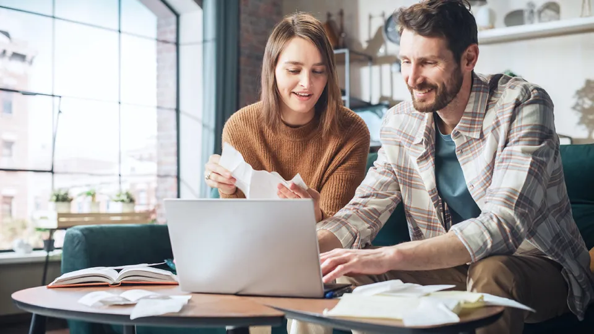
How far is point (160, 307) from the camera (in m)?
1.122
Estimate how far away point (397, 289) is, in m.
1.168
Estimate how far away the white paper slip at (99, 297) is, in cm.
122.3
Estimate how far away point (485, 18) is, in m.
4.469
